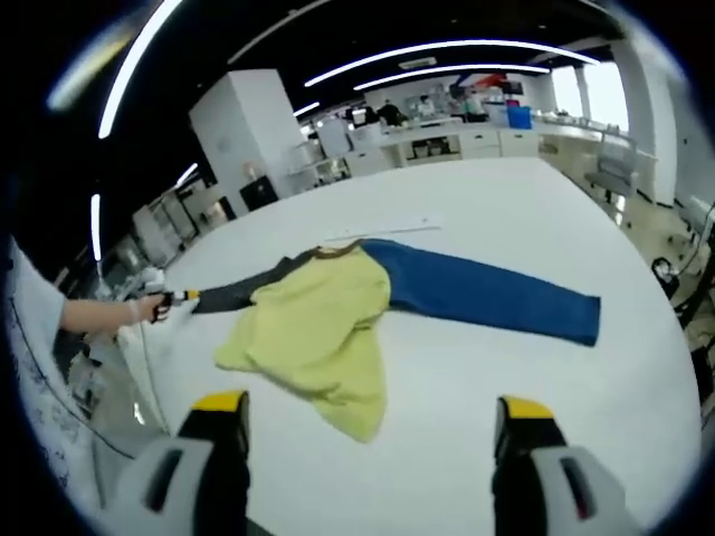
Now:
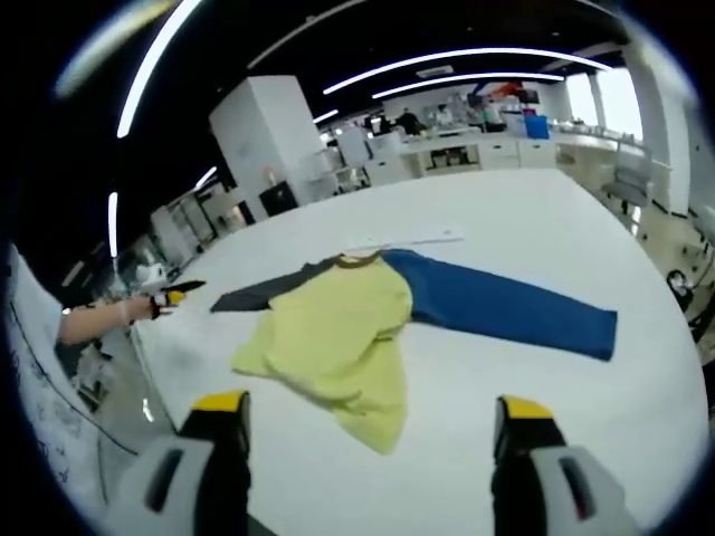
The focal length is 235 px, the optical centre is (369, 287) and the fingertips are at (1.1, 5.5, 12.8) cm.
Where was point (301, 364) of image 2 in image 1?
[281, 357]
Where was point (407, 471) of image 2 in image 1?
[389, 461]
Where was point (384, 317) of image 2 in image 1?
[363, 306]
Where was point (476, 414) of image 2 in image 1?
[460, 403]
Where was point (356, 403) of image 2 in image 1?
[336, 394]
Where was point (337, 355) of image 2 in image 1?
[317, 347]
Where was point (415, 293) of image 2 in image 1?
[393, 281]
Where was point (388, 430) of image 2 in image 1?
[368, 419]
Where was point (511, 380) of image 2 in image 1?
[493, 368]
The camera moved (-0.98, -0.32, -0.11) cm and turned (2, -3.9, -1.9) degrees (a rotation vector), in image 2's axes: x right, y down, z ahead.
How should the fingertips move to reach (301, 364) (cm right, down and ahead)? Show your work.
In image 1: (281, 357)
Lens distortion: small
With the camera's turn undone = (281, 357) rotated by (-2, 3.9, 1.9) degrees = (296, 362)
Shift in x = 296 - 301 = -5 px, too small to triangulate
Depth by eye ≈ 30.2 cm
Right of the camera ≈ -9.4 cm
Down from the camera ≈ 10.6 cm
From the fingertips = (right, down, depth) - fingertips = (-9.4, 10.6, 30.2) - (1.1, 5.5, 12.8) = (-10.5, 5.1, 17.4) cm
Between the fingers? no
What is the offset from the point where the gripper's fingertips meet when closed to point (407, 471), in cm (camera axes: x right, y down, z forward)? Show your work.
In image 1: (389, 461)
Lens distortion: too large to triangulate
Depth by eye ≈ 17.5 cm
Right of the camera ≈ 3.7 cm
Down from the camera ≈ 17.9 cm
From the fingertips = (right, down, depth) - fingertips = (3.7, 17.9, 17.5) - (1.1, 5.5, 12.8) = (2.6, 12.4, 4.7) cm
Between the fingers? no
